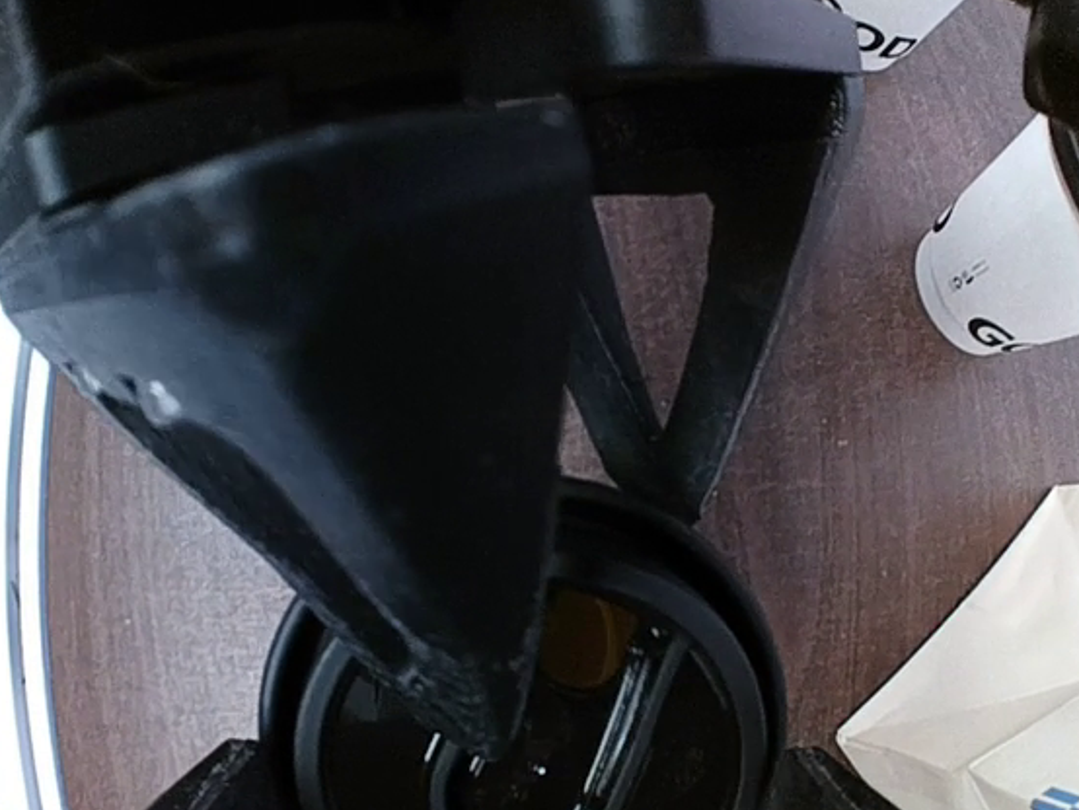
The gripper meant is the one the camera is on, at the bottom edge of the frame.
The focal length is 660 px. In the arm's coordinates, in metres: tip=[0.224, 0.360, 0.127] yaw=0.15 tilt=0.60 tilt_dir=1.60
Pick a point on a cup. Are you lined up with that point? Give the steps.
Cup: at (1021, 265)
Going straight down, the gripper lands at: (528, 798)
Error right in the image ≈ 0.172 m
Error up in the image ≈ 0.125 m
Image right, in the arm's axes = (cos(yaw), sin(yaw)) = (cos(0.15), sin(0.15)) = (0.989, 0.149)
Image up, in the arm's axes = (-sin(yaw), cos(yaw)) = (-0.149, 0.989)
Move = error right · image right + error up · image up = 0.172 · (0.989, 0.149) + 0.125 · (-0.149, 0.989) = (0.151, 0.149) m
Goal = tip + move = (0.224, 0.360) + (0.151, 0.149) = (0.375, 0.509) m
Length of the move = √(0.151² + 0.149²) = 0.212 m
Lined up (within 0.02 m)? 0.212 ≥ 0.02, so no
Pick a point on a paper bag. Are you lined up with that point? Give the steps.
Paper bag: at (996, 736)
Going straight down, the gripper lands at: (528, 798)
Error right in the image ≈ 0.145 m
Error up in the image ≈ -0.024 m, after correcting for the viewing angle (in raw pixels, the point is above the landing spot)
Image right, in the arm's axes = (cos(yaw), sin(yaw)) = (cos(0.15), sin(0.15)) = (0.989, 0.149)
Image up, in the arm's axes = (-sin(yaw), cos(yaw)) = (-0.149, 0.989)
Move = error right · image right + error up · image up = 0.145 · (0.989, 0.149) + (-0.024) · (-0.149, 0.989) = (0.147, -0.002) m
Goal = tip + move = (0.224, 0.360) + (0.147, -0.002) = (0.371, 0.358) m
Length of the move = √(0.147² + (-0.002)²) = 0.147 m
Lined up (within 0.02 m)? 0.147 ≥ 0.02, so no
